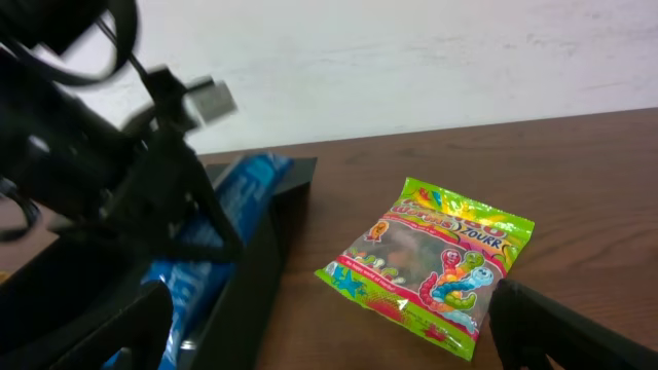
Query: Check the distance from my fingertips to the gummy bag near (x=418, y=270). Use cm.
Result: 21.3
